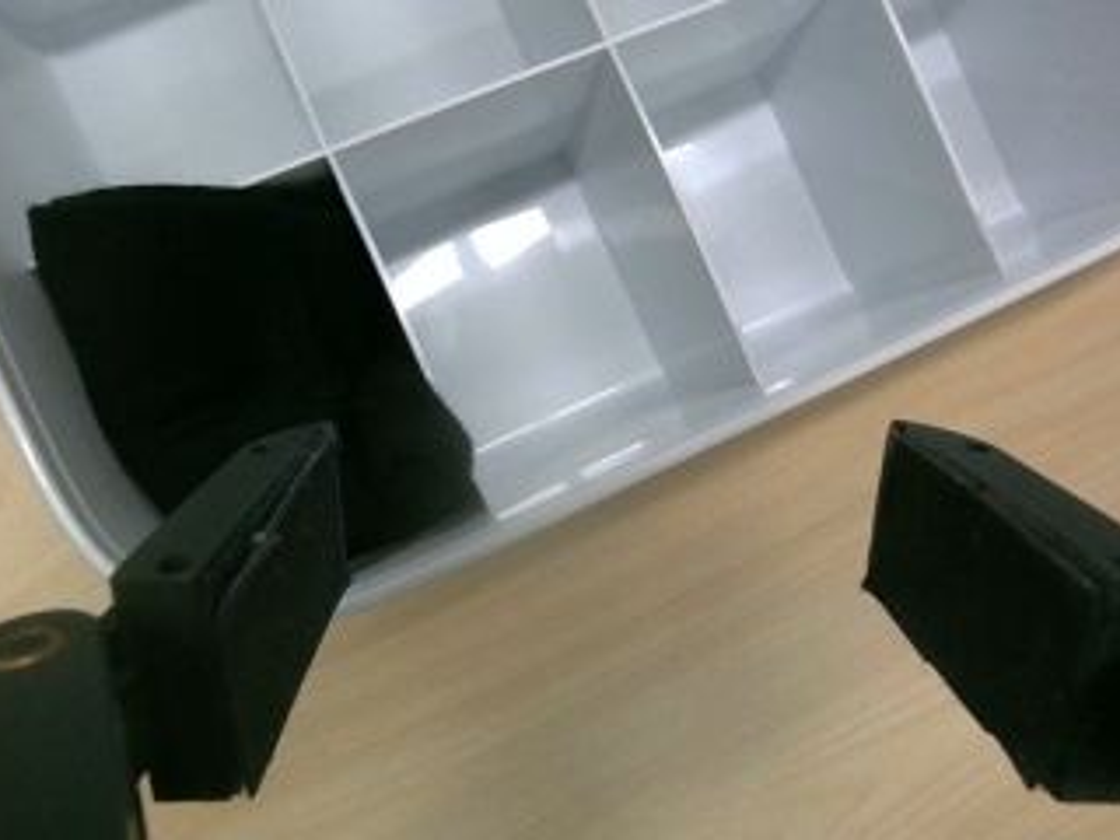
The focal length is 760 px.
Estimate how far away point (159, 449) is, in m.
0.140
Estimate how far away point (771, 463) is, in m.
0.217
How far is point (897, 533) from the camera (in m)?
0.093
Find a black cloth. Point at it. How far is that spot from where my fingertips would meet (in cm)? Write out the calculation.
Where the fingertips would meet: at (597, 470), depth ≈ 11.4 cm
Black cloth: at (215, 288), depth ≈ 14.1 cm
Forward = object depth − fingertip depth = 14.1 − 11.4 = 2.7 cm
Right of the fingertips ≈ -6.9 cm
Down from the fingertips ≈ -3.2 cm
Distance = √(forward² + right² + down²) = √(2.7² + (-6.9)² + (-3.2)²) = 8.1 cm
